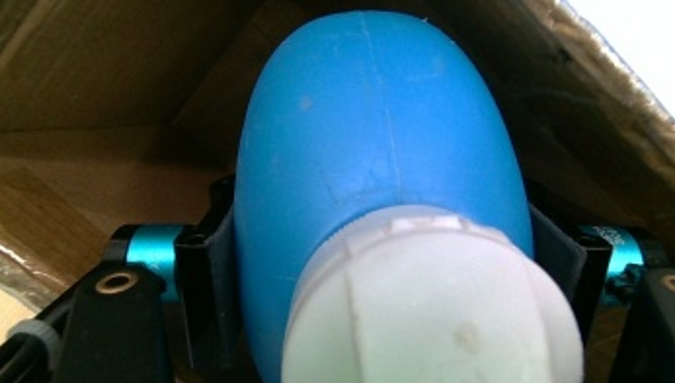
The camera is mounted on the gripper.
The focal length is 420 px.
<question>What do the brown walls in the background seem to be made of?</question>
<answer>They seem to be made of cardboard.</answer>
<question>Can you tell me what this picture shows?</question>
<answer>A gripper's two black jaws are on either side of a blue bottle with a white cap, with the inside of a cardboard box behind it.</answer>
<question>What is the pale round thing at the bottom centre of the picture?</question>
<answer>It looks like a white screw-on cap.</answer>
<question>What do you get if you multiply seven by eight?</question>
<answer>Seven times eight is fifty-six.</answer>
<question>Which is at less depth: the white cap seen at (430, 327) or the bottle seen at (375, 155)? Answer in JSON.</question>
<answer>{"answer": "white cap"}</answer>
